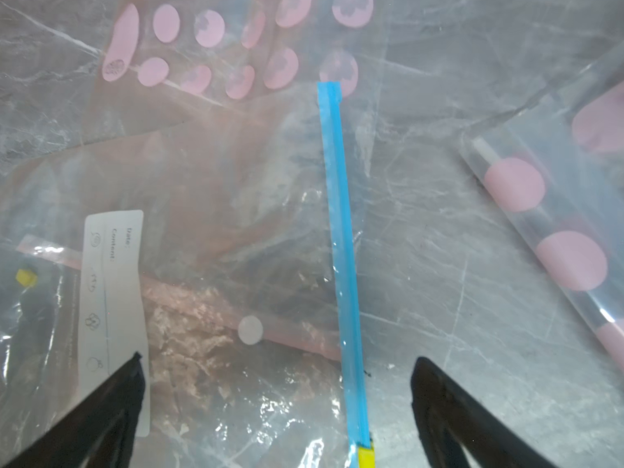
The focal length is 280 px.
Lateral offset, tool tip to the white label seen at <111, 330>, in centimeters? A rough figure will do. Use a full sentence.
To line the gripper up with the white label seen at <111, 330>, it needs to move 12 cm to the left.

